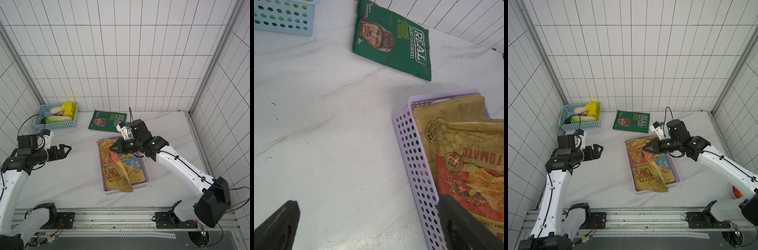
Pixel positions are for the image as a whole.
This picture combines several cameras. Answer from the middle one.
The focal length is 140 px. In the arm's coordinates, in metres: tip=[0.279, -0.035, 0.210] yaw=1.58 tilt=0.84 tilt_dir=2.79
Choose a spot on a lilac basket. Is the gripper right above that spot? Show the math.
Lilac basket: at (411, 155)
Where the gripper would land: (321, 183)
Offset right in the picture ≈ 0.180 m
Offset up in the picture ≈ 0.049 m
Picture right, in the arm's axes = (cos(yaw), sin(yaw)) = (cos(1.58), sin(1.58)) = (-0.009, 1.000)
Picture up, in the arm's axes = (-sin(yaw), cos(yaw)) = (-1.000, -0.009)
Move = offset right · picture right + offset up · picture up = 0.180 · (-0.009, 1.000) + 0.049 · (-1.000, -0.009) = (-0.051, 0.180) m
Goal = tip + move = (0.279, -0.035) + (-0.051, 0.180) = (0.228, 0.145) m
Length of the move = √((-0.051)² + 0.180²) = 0.187 m
Lined up (within 0.02 m)? 0.187 ≥ 0.02, so no
